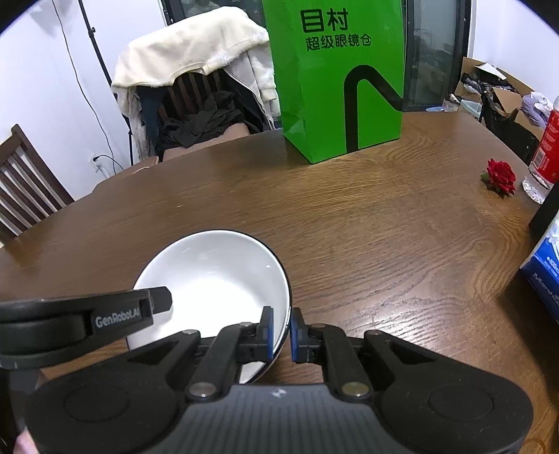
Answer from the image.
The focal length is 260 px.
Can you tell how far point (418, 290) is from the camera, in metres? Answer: The depth is 0.226 m.
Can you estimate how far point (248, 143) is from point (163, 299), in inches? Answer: ~13.0 in
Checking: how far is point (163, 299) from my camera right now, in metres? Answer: Approximately 0.161 m.
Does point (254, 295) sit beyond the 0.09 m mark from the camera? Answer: yes
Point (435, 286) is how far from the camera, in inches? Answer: 8.8 in from the camera.
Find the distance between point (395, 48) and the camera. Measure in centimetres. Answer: The camera is 24.8 cm from point (395, 48).
